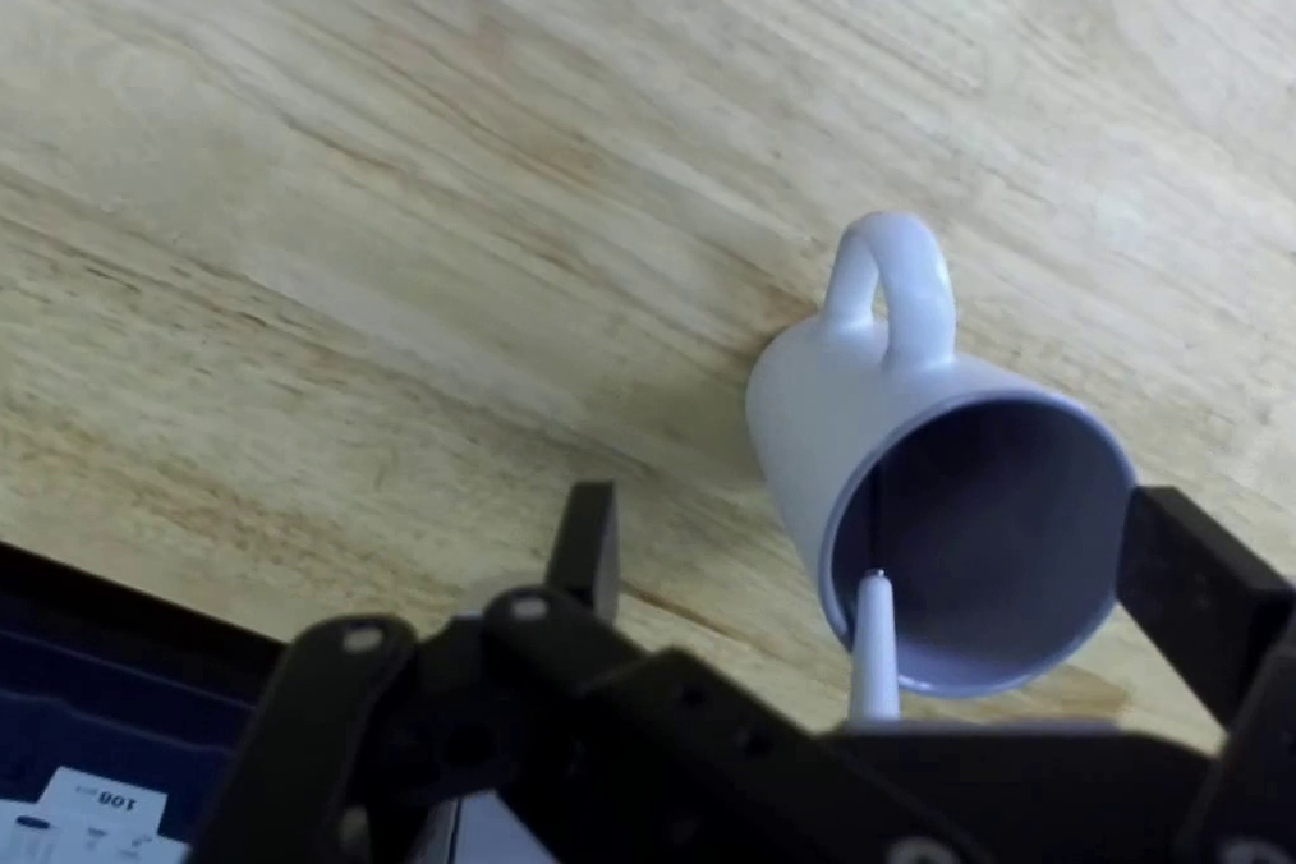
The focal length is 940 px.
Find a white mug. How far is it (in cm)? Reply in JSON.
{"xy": [952, 478], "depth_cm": 31.7}
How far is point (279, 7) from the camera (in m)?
0.282
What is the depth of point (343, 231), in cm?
30.4
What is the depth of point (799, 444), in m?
0.258
